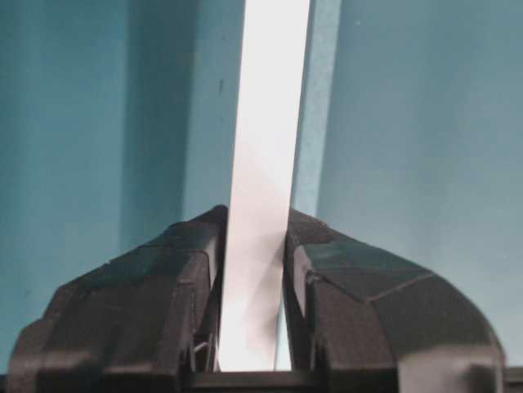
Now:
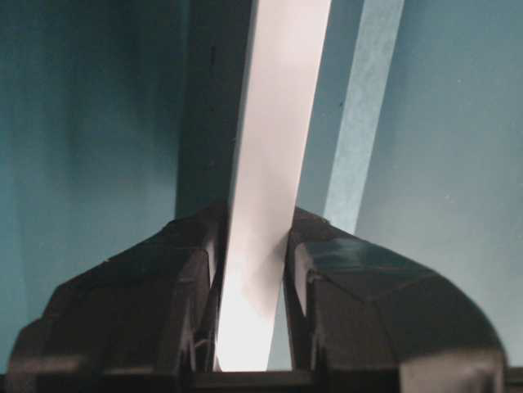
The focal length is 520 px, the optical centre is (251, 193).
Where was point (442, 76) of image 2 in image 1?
[360, 101]
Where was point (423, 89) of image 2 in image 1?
[350, 109]
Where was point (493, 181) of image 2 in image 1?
[401, 165]
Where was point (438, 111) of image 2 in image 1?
[360, 122]
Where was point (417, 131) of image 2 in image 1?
[350, 135]
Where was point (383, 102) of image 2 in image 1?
[327, 118]
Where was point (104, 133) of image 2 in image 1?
[162, 140]
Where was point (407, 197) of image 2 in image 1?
[348, 178]
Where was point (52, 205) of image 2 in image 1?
[129, 187]
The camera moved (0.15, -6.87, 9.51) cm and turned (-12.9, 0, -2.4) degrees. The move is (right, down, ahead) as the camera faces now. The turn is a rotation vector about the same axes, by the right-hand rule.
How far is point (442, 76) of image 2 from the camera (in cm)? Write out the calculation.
Match in image 1: (360, 101)
Lens distortion: small
Without the rotation = (360, 101) rotated by (12.9, 0, 2.4) degrees = (374, -22)
Parallax in y = -22 − 76 = -98 px
Pixels from centre = -22 − 193 = -215 px
Depth = (focal length × move down − pixels from centre × move ahead) ÷ parallax = (520 × (-6.87) − (-215) × 9.51) ÷ (-98) = (-3572.4 − (-2044.65)) ÷ (-98) = -1527.75 ÷ (-98) = 15.6 cm
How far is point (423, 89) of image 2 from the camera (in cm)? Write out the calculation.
Match in image 1: (350, 109)
Lens distortion: small
Without the rotation = (350, 109) rotated by (12.9, 0, 2.4) degrees = (363, -13)
Parallax in y = -13 − 89 = -102 px
Pixels from centre = -13 − 193 = -206 px
Depth = (focal length × move down − pixels from centre × move ahead) ÷ parallax = (520 × (-6.87) − (-206) × 9.51) ÷ (-102) = (-3572.4 − (-1959.06)) ÷ (-102) = -1613.34 ÷ (-102) = 15.8 cm
